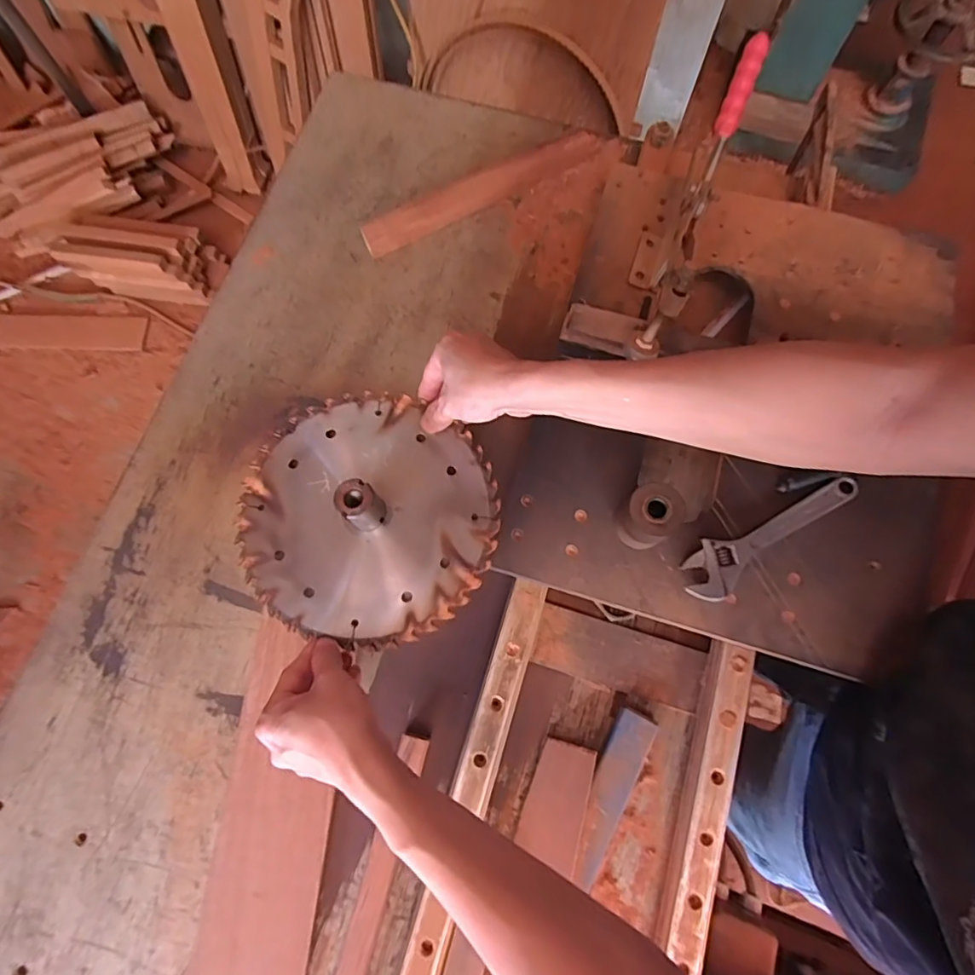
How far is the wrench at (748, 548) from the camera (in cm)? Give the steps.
Edge pixels: (693, 597), (845, 475)
Real span across the view ≈ 18.4 cm
Apparent span = √((845 − 693)² + (597 − 475)²) = 195 px
Focal length ≈ 540 px
Depth = focal length × real span / apparent span = 540 × 18.4 / 195 = 51.0 cm
